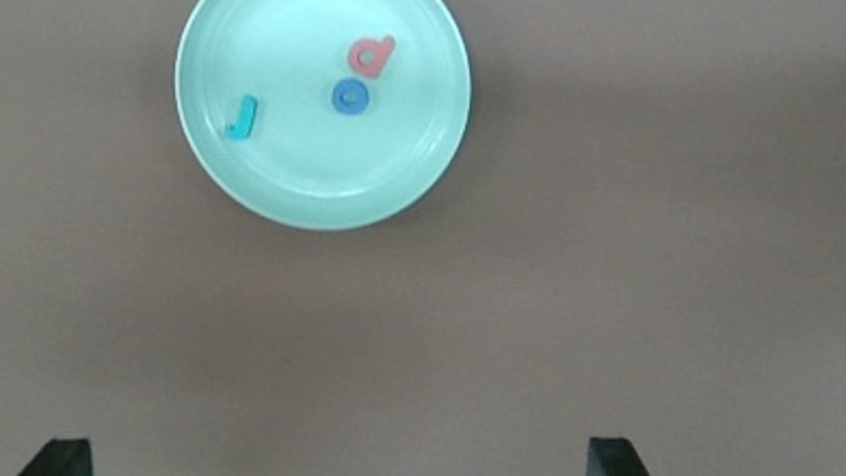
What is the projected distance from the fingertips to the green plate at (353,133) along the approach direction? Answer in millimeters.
426 mm
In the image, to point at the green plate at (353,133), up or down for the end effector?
up
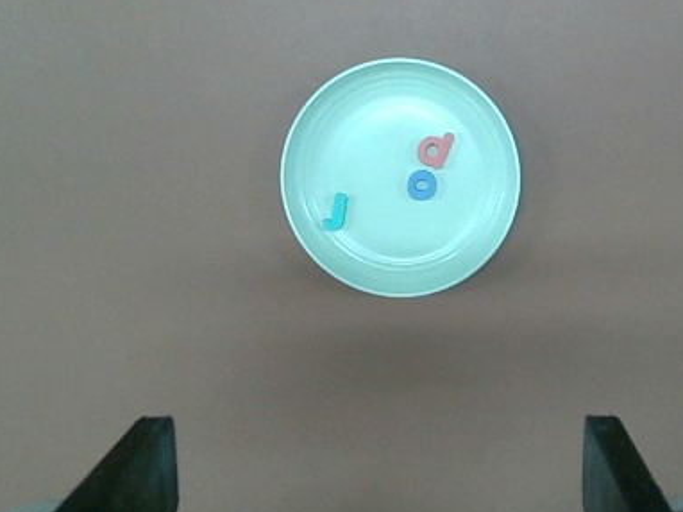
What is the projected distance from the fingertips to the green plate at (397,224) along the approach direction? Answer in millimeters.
427 mm
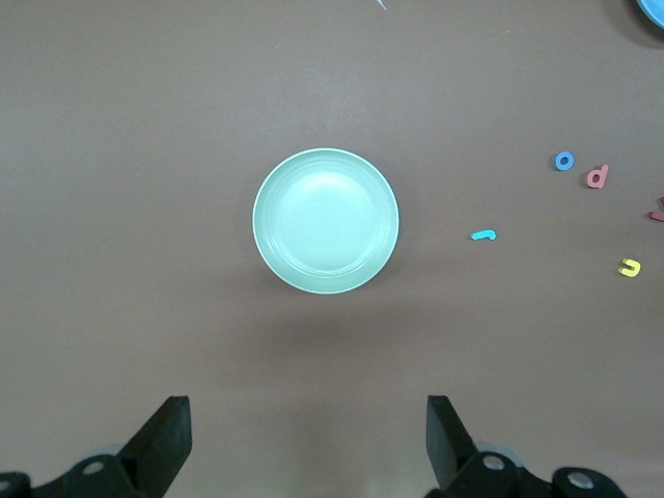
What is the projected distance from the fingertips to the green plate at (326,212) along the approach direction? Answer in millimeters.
403 mm
